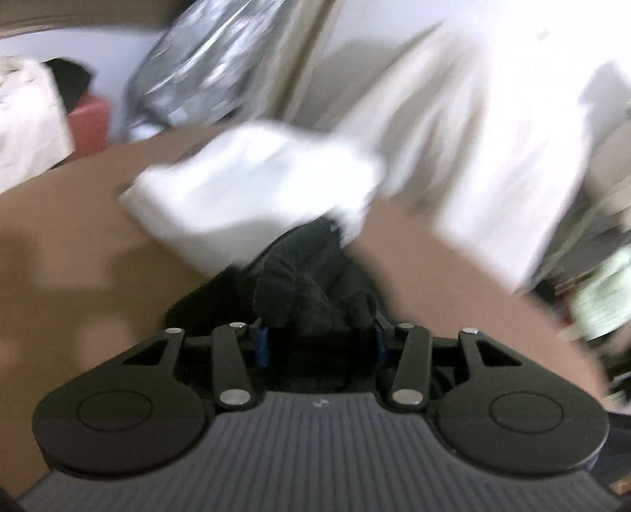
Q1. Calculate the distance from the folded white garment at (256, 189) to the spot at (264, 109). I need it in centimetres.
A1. 87.1 cm

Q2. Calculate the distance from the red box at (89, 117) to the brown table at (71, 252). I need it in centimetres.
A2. 29.5 cm

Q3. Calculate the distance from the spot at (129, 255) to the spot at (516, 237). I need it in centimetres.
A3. 100.4 cm

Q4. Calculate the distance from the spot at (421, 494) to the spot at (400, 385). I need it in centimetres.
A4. 3.1 cm

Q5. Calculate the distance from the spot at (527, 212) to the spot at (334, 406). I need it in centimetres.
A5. 98.9 cm

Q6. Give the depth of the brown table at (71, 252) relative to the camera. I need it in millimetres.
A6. 203 mm

